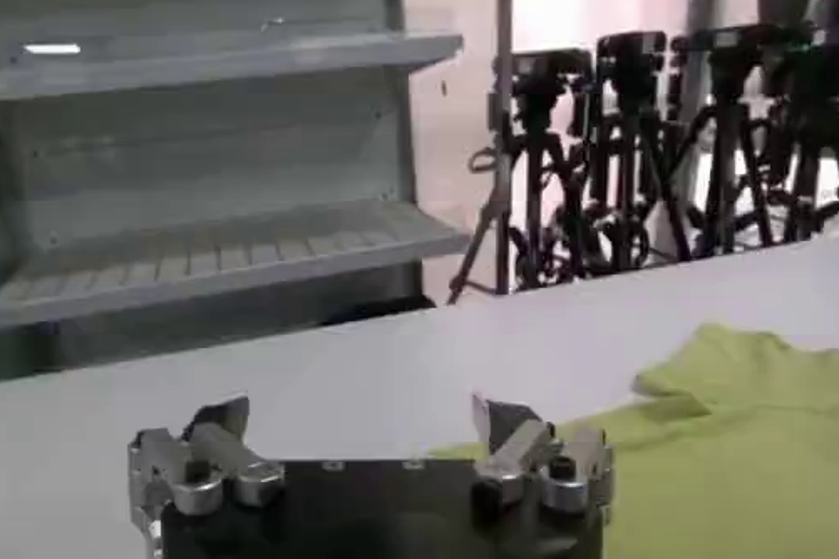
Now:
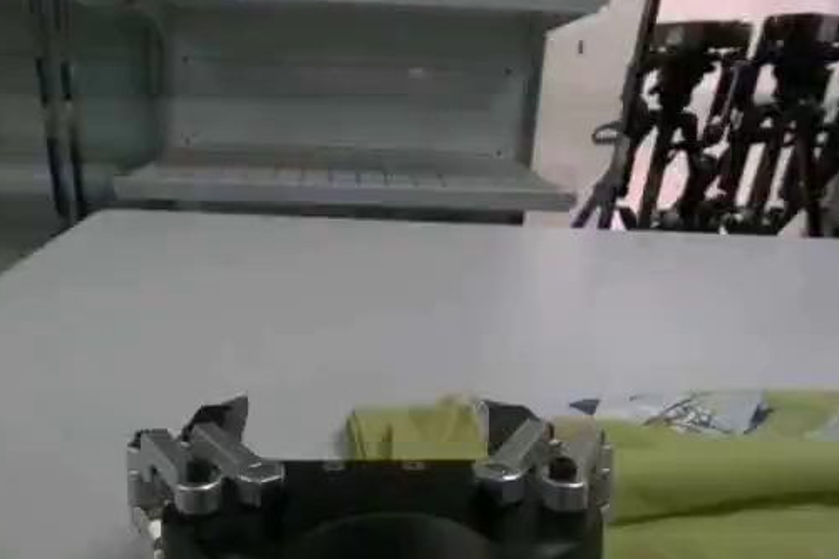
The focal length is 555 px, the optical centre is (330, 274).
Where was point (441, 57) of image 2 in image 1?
[308, 112]
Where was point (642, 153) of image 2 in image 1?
[518, 177]
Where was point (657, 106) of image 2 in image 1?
[522, 131]
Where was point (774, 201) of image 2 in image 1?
[637, 198]
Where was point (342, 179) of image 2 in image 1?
[232, 261]
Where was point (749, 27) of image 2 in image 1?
[588, 54]
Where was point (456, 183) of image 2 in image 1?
[350, 242]
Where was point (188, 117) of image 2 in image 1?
[47, 218]
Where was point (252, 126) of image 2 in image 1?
[122, 213]
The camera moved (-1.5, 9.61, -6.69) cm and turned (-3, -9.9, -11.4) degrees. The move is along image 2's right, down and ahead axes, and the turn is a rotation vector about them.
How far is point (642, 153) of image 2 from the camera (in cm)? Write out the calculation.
Same point in image 1: (518, 177)
Lens distortion: small
Without the rotation = (518, 177) rotated by (3, 9.9, 11.4) degrees = (655, 191)
Shift in y = 191 - 153 = 38 px
Pixels from centre = 191 - 274 = -83 px
Depth = (focal length · move down - pixels from centre · move ahead) / shift = (555 · 9.61 - (-83) · (-6.69)) / 38 = (5333.55 - 555.27) / 38 = 4778.28 / 38 = 125.7 cm
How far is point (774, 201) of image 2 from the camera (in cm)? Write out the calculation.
Same point in image 1: (637, 198)
Lens distortion: small
Without the rotation = (637, 198) rotated by (3, 9.9, 11.4) degrees = (793, 238)
Shift in y = 238 - 201 = 37 px
Pixels from centre = 238 - 274 = -36 px
Depth = (focal length · move down - pixels from centre · move ahead) / shift = (555 · 9.61 - (-36) · (-6.69)) / 37 = (5333.55 - 240.84) / 37 = 5092.71 / 37 = 137.6 cm
